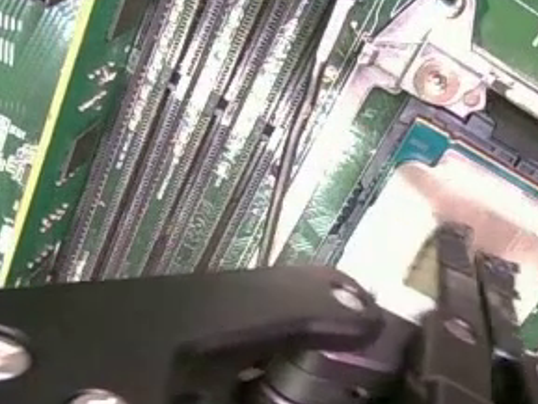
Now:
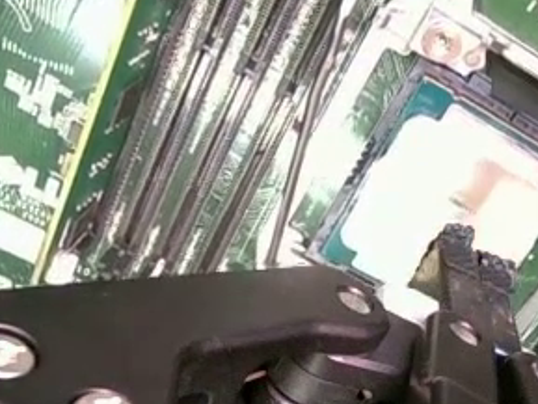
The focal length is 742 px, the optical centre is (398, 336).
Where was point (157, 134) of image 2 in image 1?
[120, 179]
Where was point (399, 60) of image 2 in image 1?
[388, 100]
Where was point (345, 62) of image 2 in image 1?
[327, 102]
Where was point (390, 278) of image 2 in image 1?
hidden
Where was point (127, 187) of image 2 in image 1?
[89, 235]
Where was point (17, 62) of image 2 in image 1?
out of view
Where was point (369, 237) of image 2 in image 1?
hidden
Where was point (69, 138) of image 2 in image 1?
[24, 183]
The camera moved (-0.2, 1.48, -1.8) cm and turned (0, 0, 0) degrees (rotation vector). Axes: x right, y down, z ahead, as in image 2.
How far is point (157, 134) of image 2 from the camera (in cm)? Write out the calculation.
Same point in image 1: (120, 179)
Lens distortion: small
Without the rotation = (120, 179) rotated by (0, 0, 0) degrees = (120, 179)
Disparity in y = 179 - 134 = 45 px
Pixels from centre = 179 - 336 = -157 px
Depth = (focal length * move down - pixels from centre * move ahead) / disparity = (742 * 1.48 - (-157) * (-1.8)) / 45 = (1098.16 - 282.6) / 45 = 815.56 / 45 = 18.1 cm
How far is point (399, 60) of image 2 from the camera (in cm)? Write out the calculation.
Same point in image 1: (388, 100)
Lens distortion: small
Without the rotation = (388, 100) rotated by (0, 0, 0) degrees = (388, 100)
Disparity in y = 100 - 60 = 40 px
Pixels from centre = 100 - 336 = -236 px
Depth = (focal length * move down - pixels from centre * move ahead) / disparity = (742 * 1.48 - (-236) * (-1.8)) / 40 = (1098.16 - 424.8) / 40 = 673.36 / 40 = 16.8 cm
